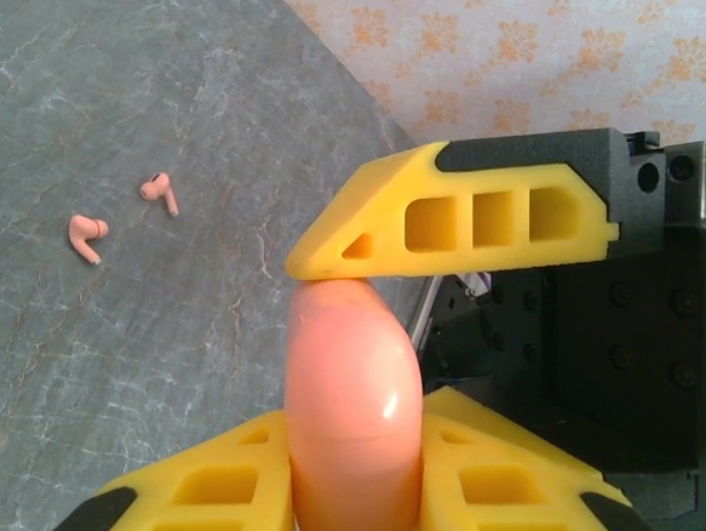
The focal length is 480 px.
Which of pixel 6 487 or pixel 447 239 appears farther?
pixel 6 487

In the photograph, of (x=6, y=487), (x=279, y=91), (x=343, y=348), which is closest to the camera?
(x=343, y=348)

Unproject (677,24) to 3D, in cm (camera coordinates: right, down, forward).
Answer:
(35.1, -26.0, 51.2)

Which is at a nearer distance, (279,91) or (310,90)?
(279,91)

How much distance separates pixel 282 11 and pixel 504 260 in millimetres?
575

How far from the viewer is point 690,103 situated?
1.807ft

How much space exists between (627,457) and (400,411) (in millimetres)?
70

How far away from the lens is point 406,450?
0.223 ft

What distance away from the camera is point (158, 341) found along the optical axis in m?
0.303

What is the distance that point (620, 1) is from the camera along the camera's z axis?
0.515m

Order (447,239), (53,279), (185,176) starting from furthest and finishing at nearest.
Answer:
(185,176)
(53,279)
(447,239)

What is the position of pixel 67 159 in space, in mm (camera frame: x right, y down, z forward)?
(-192, -71, 315)

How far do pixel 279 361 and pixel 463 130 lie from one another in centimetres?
45.1

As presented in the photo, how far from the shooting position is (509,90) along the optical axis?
607mm

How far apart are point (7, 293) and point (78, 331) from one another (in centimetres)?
4.1

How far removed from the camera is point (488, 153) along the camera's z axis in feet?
0.296

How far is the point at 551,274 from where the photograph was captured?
136 mm

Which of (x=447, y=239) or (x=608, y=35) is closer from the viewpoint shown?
(x=447, y=239)

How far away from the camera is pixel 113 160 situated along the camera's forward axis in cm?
33.7

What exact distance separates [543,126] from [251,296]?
463 millimetres

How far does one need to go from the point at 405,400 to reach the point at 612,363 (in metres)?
0.078

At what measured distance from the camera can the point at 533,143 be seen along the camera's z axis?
9.1 centimetres

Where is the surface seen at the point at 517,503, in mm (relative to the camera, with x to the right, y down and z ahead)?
(23, 33, 66)
